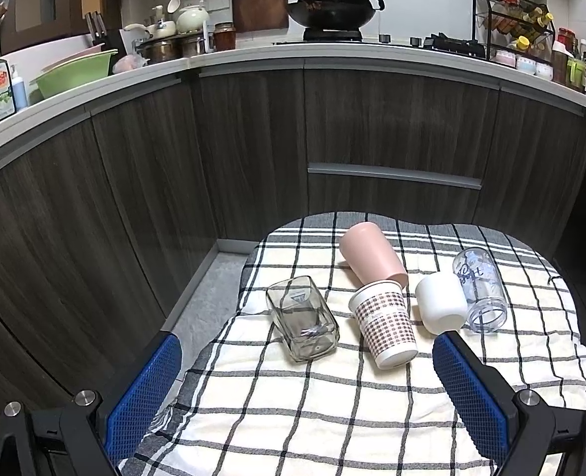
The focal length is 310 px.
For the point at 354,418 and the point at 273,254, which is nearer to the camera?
the point at 354,418

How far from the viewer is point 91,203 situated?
57.5cm

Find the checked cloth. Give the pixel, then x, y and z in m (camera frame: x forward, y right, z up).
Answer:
(310, 446), at (0.263, 0.016, -0.217)

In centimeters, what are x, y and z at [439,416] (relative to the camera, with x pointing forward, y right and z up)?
(27.3, 16.5, -20.2)

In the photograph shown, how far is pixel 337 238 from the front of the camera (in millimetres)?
562

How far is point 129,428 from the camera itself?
0.064m

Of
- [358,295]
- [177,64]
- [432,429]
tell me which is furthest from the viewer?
[177,64]

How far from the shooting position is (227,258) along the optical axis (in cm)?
129.3

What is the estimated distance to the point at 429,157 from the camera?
2.866ft

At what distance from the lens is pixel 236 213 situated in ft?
3.840

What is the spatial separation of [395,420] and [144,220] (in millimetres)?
769

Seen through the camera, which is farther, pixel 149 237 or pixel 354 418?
pixel 149 237

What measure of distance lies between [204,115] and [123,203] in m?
0.442

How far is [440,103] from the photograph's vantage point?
76.5 cm

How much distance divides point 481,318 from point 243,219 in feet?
3.126

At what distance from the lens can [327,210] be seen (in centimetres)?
107.3

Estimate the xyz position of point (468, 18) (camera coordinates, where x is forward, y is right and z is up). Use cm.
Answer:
(94.6, 77.8, 101.8)

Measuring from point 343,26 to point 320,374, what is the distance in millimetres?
1081
